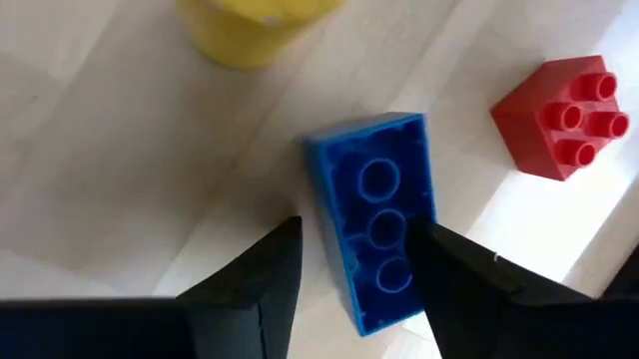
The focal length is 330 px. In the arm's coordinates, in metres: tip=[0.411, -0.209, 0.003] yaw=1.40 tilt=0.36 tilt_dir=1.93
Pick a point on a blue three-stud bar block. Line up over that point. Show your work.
Blue three-stud bar block: pixel (378, 224)
Where the gripper would land: (350, 235)
Error right in the image ≈ 0.004 m
Error up in the image ≈ 0.007 m
Image right, in the arm's axes = (cos(yaw), sin(yaw)) = (cos(1.40), sin(1.40)) = (0.170, 0.985)
Image up, in the arm's axes = (-sin(yaw), cos(yaw)) = (-0.985, 0.170)
Move = error right × image right + error up × image up = 0.004 × (0.170, 0.985) + 0.007 × (-0.985, 0.170) = (-0.006, 0.005) m
Goal = tip + move = (0.411, -0.209) + (-0.006, 0.005) = (0.405, -0.204) m
Length of the move = √((-0.006)² + 0.005²) = 0.008 m
Lined up before the move (within 0.02 m)? 0.008 < 0.02, so yes
